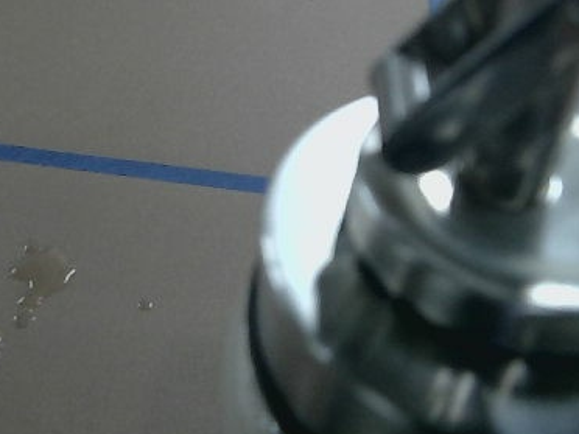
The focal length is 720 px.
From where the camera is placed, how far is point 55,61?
36.2 centimetres

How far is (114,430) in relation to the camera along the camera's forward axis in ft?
0.76

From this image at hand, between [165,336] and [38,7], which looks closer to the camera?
[165,336]

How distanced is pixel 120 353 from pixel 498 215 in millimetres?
170

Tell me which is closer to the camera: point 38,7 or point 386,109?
point 386,109

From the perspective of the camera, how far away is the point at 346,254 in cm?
12.3

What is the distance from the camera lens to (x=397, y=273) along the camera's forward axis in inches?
4.48

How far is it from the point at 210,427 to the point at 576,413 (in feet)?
0.49

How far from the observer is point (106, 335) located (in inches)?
10.07

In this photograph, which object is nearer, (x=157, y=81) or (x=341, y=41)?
(x=157, y=81)

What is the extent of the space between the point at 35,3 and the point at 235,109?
0.14m

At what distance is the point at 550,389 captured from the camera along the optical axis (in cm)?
10.7

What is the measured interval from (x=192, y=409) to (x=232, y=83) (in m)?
0.18

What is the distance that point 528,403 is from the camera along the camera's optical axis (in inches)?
4.18

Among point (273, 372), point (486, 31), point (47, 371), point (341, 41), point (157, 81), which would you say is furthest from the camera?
point (341, 41)

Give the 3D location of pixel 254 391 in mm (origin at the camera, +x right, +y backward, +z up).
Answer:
(-6, -135, -32)

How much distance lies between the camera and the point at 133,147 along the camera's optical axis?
323 millimetres

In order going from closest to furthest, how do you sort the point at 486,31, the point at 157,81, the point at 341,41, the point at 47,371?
the point at 486,31, the point at 47,371, the point at 157,81, the point at 341,41

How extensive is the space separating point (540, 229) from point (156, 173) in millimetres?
222

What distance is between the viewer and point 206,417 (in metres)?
0.24

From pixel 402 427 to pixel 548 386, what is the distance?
0.02 metres

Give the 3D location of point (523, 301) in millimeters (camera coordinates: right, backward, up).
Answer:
(34, -105, -12)

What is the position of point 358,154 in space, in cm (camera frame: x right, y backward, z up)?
(1.2, -12.8, 1.1)
